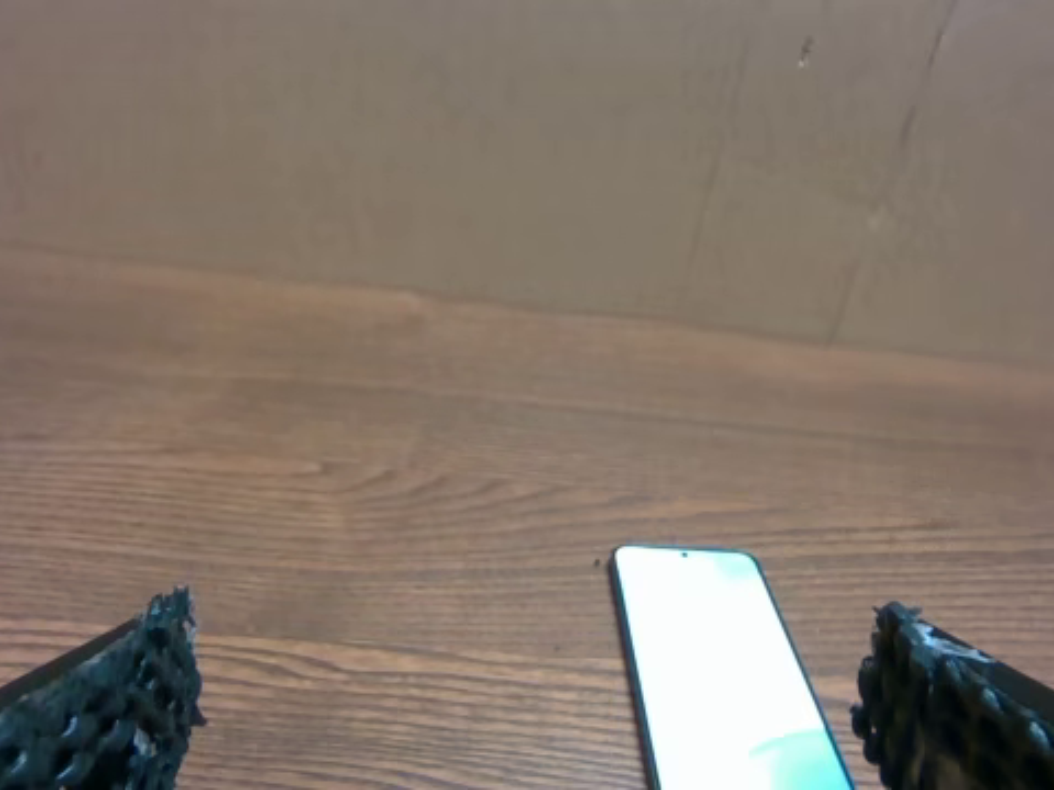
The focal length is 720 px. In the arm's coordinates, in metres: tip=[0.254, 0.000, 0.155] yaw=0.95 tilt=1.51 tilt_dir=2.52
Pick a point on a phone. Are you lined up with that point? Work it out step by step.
Phone: at (736, 734)
Where the gripper would land if lowered straight down: below the picture
Gap right in the picture ≈ 0.102 m
Gap up in the picture ≈ 0.109 m
Picture right, in the arm's axes = (cos(yaw), sin(yaw)) = (cos(0.95), sin(0.95)) = (0.582, 0.813)
Picture up, in the arm's axes = (-sin(yaw), cos(yaw)) = (-0.813, 0.582)
Move = gap right * picture right + gap up * picture up = 0.102 * (0.582, 0.813) + 0.109 * (-0.813, 0.582) = (-0.029, 0.146) m
Target = tip + move = (0.254, 0.000) + (-0.029, 0.146) = (0.225, 0.146) m
Length of the move = sqrt((-0.029)^2 + 0.146^2) = 0.149 m
Lined up (within 0.02 m)? 0.149 >= 0.02, so no
